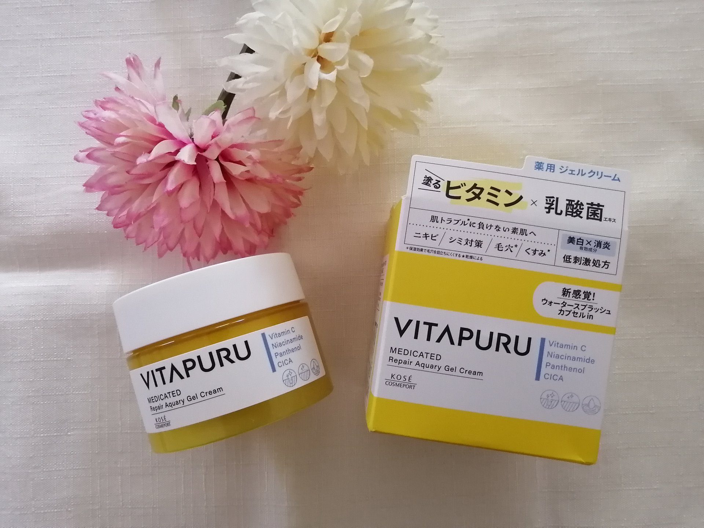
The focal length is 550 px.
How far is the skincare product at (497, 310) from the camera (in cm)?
21.2
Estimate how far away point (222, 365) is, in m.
0.185
